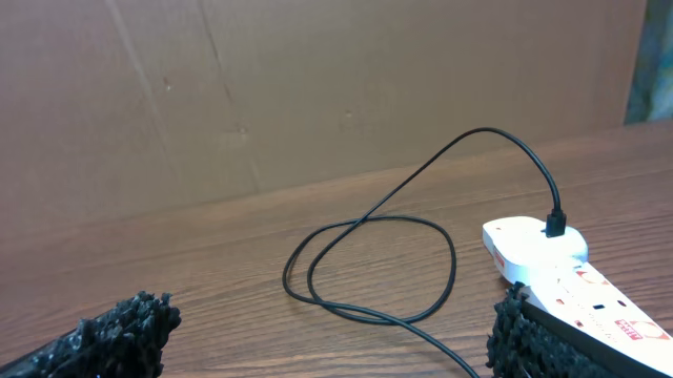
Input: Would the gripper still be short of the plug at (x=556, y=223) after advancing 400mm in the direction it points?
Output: no
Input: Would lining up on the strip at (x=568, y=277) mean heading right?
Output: yes
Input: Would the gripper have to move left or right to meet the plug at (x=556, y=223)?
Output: right
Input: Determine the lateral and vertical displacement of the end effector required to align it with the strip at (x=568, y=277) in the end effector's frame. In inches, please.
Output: right: 7.7, down: 4.6
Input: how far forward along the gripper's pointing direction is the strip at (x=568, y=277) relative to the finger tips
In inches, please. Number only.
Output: 6.2
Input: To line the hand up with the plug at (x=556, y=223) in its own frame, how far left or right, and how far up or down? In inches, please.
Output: right: 7.4, down: 3.0
